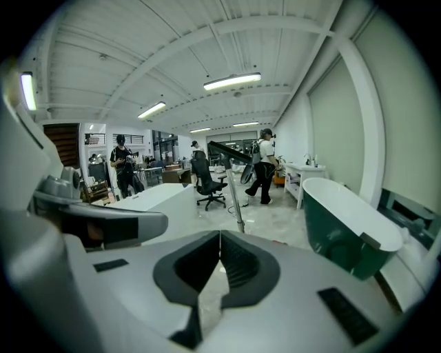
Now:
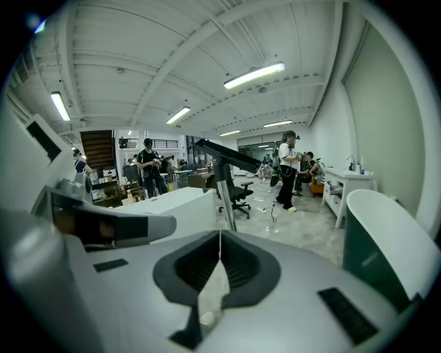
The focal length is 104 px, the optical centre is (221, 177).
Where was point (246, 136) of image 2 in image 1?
[215, 134]
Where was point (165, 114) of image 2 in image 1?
[137, 107]
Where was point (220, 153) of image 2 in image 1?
[226, 151]
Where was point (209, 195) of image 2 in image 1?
[190, 189]
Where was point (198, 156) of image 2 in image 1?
[165, 153]
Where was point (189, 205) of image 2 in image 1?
[174, 198]
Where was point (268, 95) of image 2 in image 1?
[241, 98]
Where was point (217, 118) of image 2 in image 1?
[189, 115]
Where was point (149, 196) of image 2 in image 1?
[124, 195]
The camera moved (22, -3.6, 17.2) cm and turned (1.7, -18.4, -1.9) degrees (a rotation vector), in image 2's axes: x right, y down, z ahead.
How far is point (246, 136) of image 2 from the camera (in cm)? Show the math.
In image 1: (215, 134)
Lens distortion: small
Without the rotation = (215, 134) rotated by (-1.7, 18.4, 1.9) degrees = (250, 137)
Shift in x = 250 - 246 = 4 px, too small to triangulate
Estimated depth ~ 484.9 cm
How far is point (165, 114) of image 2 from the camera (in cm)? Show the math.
In image 1: (137, 107)
Lens distortion: too large to triangulate
Estimated depth ~ 301.4 cm
